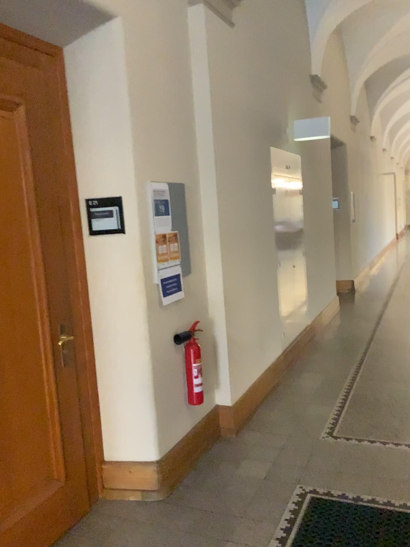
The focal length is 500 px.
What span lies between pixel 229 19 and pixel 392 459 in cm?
331

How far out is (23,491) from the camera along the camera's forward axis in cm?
237

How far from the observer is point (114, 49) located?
262cm

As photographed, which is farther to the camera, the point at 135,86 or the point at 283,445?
the point at 283,445

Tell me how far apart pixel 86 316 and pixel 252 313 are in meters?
1.70

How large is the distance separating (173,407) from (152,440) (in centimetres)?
29

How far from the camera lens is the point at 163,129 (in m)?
3.09

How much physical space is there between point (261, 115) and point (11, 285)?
303cm

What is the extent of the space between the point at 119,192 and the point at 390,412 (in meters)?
2.61

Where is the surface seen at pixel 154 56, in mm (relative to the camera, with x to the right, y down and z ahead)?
(-305, -1308, 2970)

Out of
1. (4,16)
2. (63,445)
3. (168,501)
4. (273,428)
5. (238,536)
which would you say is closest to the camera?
(4,16)

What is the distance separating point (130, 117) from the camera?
8.86 feet

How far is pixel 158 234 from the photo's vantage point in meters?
3.00

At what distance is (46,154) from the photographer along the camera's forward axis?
2.55m

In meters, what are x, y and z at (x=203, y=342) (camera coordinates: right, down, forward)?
(-0.01, 0.49, 3.58)

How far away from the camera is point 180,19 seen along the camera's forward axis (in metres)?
3.28

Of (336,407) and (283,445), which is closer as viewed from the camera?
(283,445)

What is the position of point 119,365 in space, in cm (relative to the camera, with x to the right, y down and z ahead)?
(-49, 53, 288)

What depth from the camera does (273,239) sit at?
4.88 meters

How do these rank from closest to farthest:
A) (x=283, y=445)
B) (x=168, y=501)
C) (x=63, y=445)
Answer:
(x=63, y=445)
(x=168, y=501)
(x=283, y=445)

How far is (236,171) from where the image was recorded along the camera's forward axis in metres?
3.93

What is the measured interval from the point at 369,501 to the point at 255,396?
151 centimetres

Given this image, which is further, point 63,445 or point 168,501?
point 168,501
